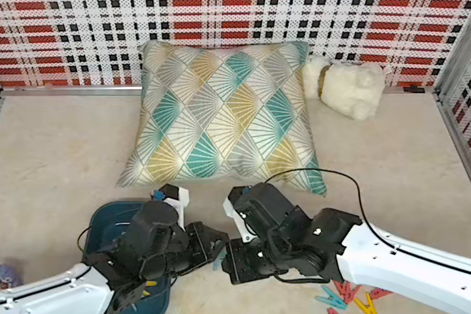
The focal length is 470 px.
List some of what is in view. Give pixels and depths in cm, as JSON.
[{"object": "white plush teddy bear", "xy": [345, 91], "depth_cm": 112.5}]
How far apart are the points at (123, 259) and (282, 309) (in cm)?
35.7
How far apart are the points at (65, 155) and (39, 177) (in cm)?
7.7
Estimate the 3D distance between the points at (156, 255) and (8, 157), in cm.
58.9
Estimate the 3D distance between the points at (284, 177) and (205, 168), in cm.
16.0
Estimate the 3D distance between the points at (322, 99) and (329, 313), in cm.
51.2
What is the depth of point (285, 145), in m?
0.941
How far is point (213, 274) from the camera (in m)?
0.921
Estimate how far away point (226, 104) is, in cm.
97.8
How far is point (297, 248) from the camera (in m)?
0.599
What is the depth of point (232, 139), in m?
0.940
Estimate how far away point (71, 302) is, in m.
0.550
